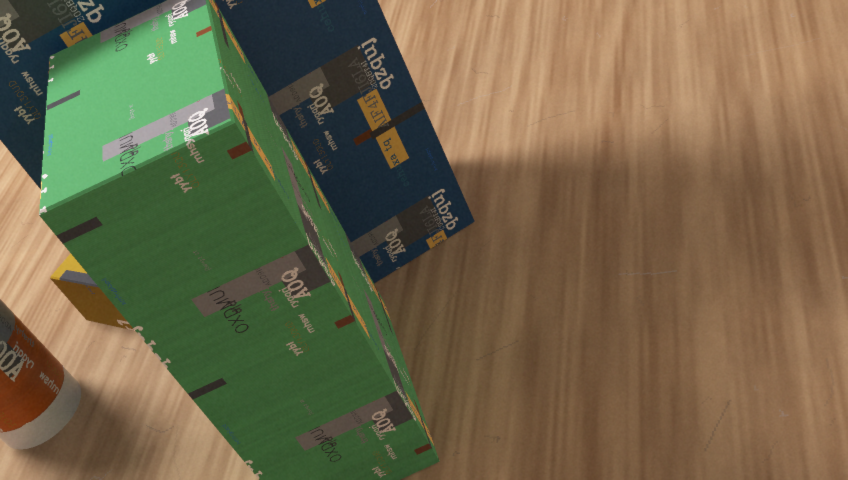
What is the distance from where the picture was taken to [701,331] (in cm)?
40.2

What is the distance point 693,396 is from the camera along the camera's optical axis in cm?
38.2

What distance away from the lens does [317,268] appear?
0.326 m

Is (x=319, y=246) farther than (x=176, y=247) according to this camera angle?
Yes

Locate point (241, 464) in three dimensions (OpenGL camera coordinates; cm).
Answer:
(-7.9, -9.7, -43.7)

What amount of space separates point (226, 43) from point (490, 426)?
0.592 feet

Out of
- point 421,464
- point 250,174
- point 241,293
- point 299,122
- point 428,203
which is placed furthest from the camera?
point 428,203

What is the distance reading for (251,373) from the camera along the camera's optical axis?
346mm

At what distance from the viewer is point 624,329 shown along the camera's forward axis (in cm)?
41.6

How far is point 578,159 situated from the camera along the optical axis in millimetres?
501

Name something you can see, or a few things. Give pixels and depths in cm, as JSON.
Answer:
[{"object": "box", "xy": [225, 249], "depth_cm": 31.2}]

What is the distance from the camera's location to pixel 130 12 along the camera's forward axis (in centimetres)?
37.2

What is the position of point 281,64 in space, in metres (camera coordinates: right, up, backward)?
(-0.058, 0.071, -0.408)

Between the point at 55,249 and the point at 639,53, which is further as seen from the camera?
the point at 55,249

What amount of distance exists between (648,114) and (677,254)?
0.100 metres

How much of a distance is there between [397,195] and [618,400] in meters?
0.141

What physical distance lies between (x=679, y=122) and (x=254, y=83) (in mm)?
224

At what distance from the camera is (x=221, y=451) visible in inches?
17.57
